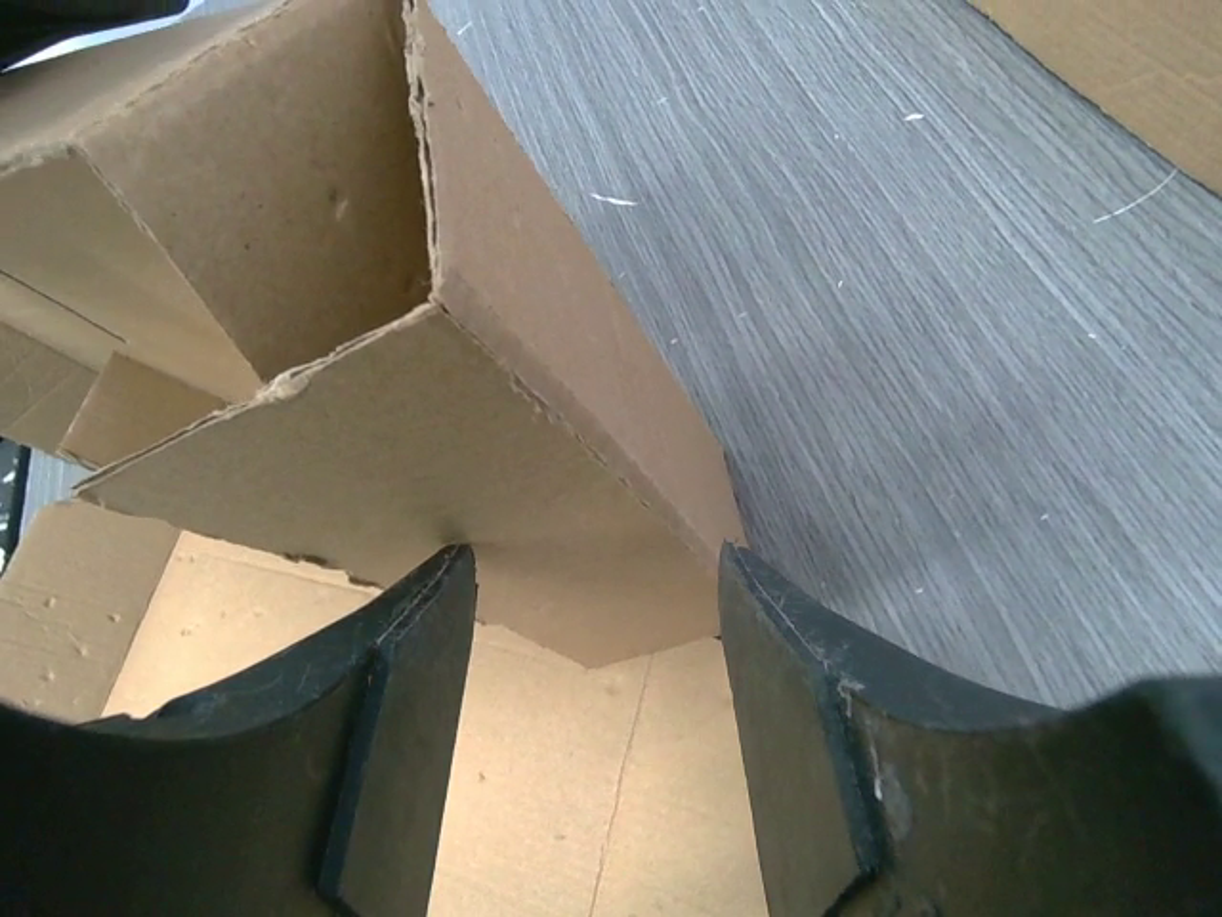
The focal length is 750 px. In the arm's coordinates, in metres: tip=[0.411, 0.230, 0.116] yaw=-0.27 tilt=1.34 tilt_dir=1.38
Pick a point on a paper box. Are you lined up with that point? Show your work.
Paper box: at (596, 803)
Going straight down, the gripper lands at: (690, 648)
Gap right in the image ≈ -0.036 m
Gap up in the image ≈ -0.041 m
Image right, in the arm's axes = (cos(yaw), sin(yaw)) = (cos(-0.27), sin(-0.27)) = (0.964, -0.267)
Image up, in the arm's axes = (-sin(yaw), cos(yaw)) = (0.267, 0.964)
Move = gap right × image right + gap up × image up = -0.036 × (0.964, -0.267) + (-0.041) × (0.267, 0.964) = (-0.046, -0.030) m
New position = tip + move = (0.411, 0.230) + (-0.046, -0.030) = (0.365, 0.200) m
Distance to move = √((-0.046)² + (-0.030)²) = 0.055 m
Lined up (within 0.02 m)? 0.055 ≥ 0.02, so no
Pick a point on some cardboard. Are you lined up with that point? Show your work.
Cardboard: at (1142, 58)
Going straight down, the gripper lands at: (690, 648)
Gap right in the image ≈ 0.155 m
Gap up in the image ≈ 0.162 m
Image right, in the arm's axes = (cos(yaw), sin(yaw)) = (cos(-0.27), sin(-0.27)) = (0.964, -0.267)
Image up, in the arm's axes = (-sin(yaw), cos(yaw)) = (0.267, 0.964)
Move = gap right × image right + gap up × image up = 0.155 × (0.964, -0.267) + 0.162 × (0.267, 0.964) = (0.193, 0.115) m
New position = tip + move = (0.411, 0.230) + (0.193, 0.115) = (0.604, 0.345) m
Distance to move = √(0.193² + 0.115²) = 0.225 m
Lined up (within 0.02 m)? 0.225 ≥ 0.02, so no
